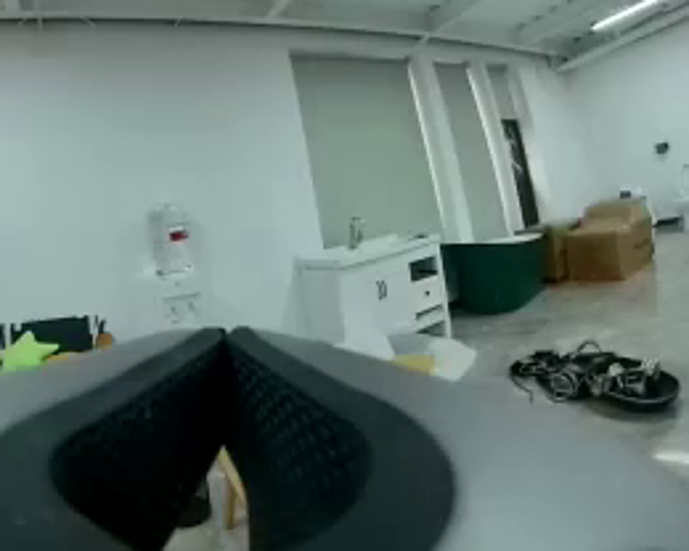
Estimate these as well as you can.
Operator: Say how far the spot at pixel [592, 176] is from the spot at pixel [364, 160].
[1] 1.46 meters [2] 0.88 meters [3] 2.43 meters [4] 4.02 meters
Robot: 4
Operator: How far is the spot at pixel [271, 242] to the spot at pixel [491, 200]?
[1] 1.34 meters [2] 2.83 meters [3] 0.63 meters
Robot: 2
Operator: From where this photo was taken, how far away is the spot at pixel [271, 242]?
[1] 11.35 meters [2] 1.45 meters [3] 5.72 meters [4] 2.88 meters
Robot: 4
